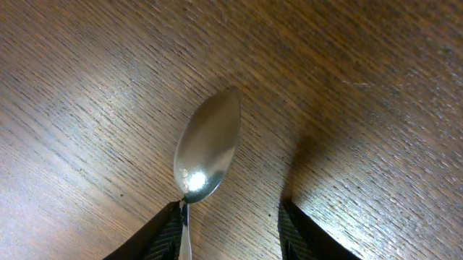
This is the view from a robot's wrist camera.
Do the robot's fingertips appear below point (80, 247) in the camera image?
no
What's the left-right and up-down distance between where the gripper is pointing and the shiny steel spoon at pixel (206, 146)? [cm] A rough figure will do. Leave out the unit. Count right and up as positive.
(-1, +3)
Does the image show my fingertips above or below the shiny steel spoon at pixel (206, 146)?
below
